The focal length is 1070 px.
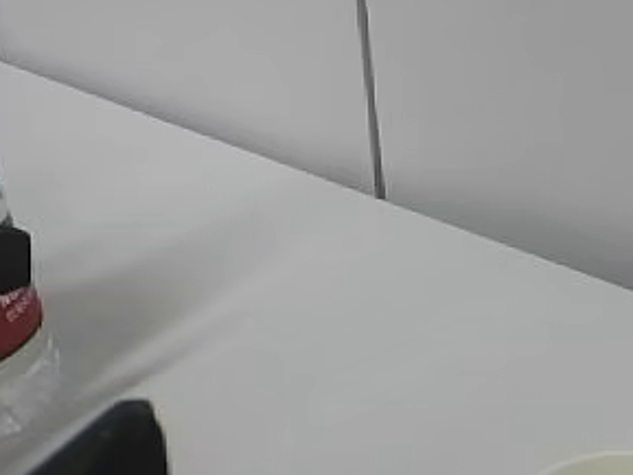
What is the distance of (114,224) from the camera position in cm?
62.2

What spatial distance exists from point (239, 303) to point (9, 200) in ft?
0.66

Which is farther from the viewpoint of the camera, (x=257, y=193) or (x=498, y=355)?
(x=257, y=193)

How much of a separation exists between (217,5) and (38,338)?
0.26 m

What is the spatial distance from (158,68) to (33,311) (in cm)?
29.7

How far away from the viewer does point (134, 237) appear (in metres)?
0.61

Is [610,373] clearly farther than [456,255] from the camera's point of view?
No

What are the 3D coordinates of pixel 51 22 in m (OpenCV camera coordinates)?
(-0.185, -0.152, 0.798)

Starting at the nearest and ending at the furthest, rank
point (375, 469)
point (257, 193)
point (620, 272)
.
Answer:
point (375, 469) < point (620, 272) < point (257, 193)

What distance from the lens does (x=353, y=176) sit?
62.7 centimetres

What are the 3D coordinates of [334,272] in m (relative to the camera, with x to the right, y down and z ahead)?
(0.009, 0.018, 0.545)

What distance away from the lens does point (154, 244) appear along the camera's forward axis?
596 mm

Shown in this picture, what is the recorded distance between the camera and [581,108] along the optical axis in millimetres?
488

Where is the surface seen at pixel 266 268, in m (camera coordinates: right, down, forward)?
(-0.025, 0.016, 0.557)

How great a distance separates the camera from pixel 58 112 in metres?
0.77

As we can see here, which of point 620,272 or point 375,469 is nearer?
point 375,469

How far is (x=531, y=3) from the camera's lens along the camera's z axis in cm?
48.2

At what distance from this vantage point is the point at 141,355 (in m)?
0.51

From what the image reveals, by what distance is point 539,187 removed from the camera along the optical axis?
1.738 feet

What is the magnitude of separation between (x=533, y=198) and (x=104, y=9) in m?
0.34

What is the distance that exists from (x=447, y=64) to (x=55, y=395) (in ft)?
0.79

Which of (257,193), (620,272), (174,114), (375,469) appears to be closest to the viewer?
(375,469)

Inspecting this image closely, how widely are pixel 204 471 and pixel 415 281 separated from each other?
148 millimetres
